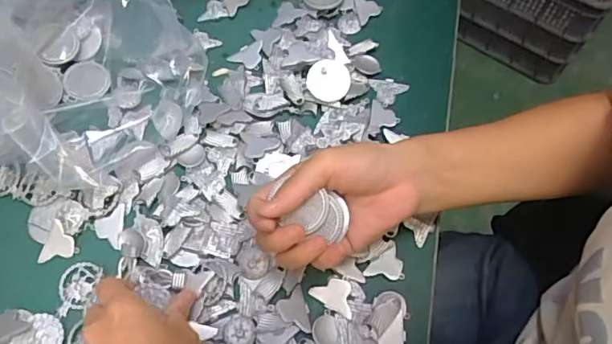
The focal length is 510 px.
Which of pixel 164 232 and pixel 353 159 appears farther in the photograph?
pixel 164 232

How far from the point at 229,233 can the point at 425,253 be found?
15.4cm

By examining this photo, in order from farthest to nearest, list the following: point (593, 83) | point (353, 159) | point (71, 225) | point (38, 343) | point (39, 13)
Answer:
point (593, 83), point (39, 13), point (71, 225), point (38, 343), point (353, 159)

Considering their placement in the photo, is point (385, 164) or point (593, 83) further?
point (593, 83)

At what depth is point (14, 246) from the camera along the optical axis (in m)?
0.41

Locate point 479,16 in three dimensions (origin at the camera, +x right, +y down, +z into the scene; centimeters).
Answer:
(43.8, -39.2, 129.0)

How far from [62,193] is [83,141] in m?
0.05

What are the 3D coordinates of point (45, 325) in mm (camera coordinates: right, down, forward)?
(-193, 113, 378)

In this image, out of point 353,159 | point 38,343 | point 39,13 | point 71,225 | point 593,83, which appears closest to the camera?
point 353,159

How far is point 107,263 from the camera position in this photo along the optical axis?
406 millimetres

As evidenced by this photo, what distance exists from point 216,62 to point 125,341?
0.28m

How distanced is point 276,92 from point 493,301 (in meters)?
0.30

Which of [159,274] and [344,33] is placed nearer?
[159,274]

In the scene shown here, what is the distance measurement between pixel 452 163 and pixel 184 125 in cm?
22.6

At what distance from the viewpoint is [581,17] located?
1.13 meters

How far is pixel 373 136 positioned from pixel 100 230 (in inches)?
9.37

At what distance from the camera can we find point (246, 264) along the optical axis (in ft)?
1.28

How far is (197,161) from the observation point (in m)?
0.43

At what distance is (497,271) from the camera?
0.52m

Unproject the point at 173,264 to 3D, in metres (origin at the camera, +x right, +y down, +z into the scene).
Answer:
(-0.104, 0.072, 0.399)

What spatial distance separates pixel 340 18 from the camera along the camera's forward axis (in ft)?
1.64

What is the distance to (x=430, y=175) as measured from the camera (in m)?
0.35

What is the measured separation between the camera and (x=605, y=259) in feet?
0.95
